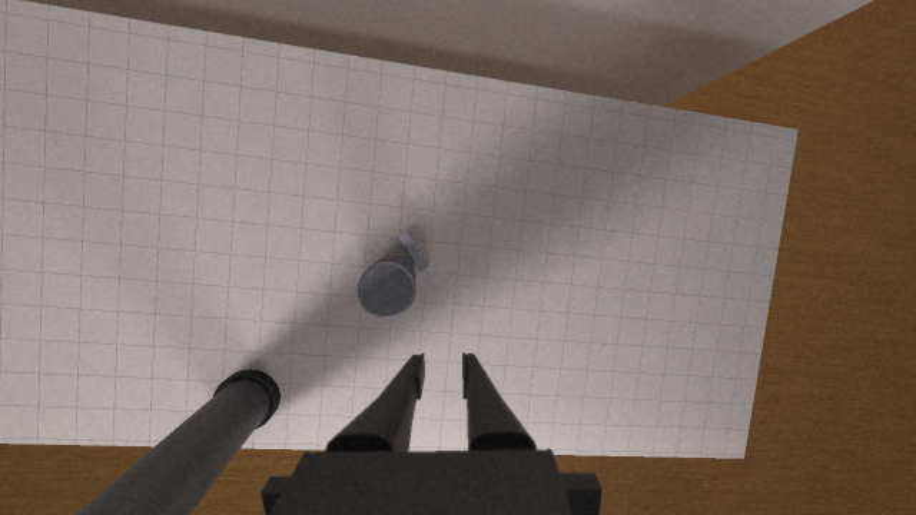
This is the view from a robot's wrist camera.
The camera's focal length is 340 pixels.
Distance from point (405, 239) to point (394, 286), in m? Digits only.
0.092

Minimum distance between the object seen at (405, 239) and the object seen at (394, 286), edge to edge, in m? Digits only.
0.009

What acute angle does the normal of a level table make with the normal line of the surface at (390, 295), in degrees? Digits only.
0

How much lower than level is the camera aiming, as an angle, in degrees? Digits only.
82

